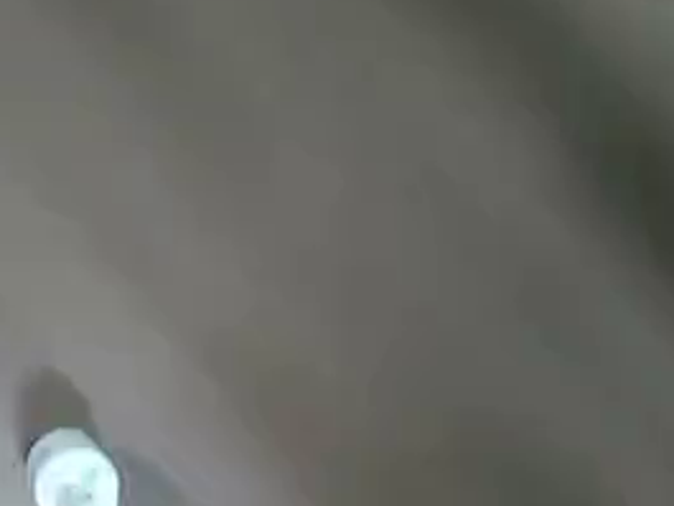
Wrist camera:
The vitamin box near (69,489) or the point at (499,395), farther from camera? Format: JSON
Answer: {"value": "point at (499,395)"}
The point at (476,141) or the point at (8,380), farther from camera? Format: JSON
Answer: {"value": "point at (476,141)"}
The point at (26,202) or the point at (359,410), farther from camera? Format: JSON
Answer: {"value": "point at (359,410)"}
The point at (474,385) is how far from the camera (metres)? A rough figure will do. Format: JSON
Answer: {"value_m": 0.50}
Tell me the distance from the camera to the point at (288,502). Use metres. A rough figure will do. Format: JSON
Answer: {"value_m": 0.46}
